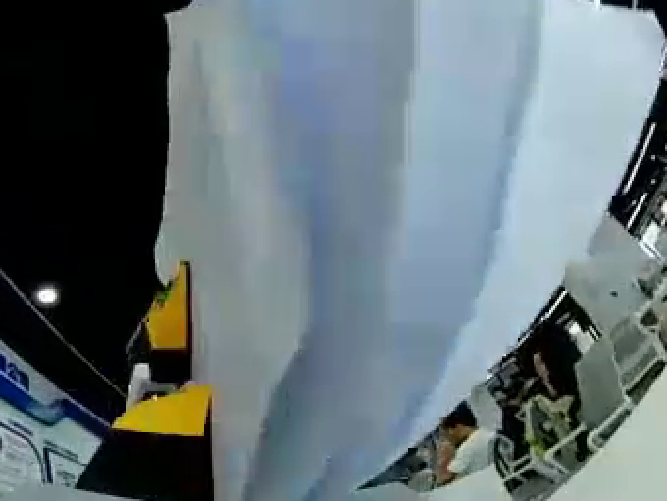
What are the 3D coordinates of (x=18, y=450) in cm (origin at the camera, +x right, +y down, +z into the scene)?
(-175.2, 130.9, 173.7)

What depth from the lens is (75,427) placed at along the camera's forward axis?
8.910ft

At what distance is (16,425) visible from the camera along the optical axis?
6.075ft

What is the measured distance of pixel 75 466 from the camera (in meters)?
2.38

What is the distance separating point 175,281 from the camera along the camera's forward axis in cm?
21.5

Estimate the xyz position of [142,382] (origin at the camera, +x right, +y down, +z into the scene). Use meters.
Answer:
(-0.106, 0.080, 0.214)

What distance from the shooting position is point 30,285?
7.501 ft

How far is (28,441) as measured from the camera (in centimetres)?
190.7

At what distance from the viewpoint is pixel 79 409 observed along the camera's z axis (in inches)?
115.15

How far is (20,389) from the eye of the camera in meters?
2.09

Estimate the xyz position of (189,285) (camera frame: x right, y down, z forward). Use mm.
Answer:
(-77, 20, 214)

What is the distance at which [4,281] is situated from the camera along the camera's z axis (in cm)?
212.5
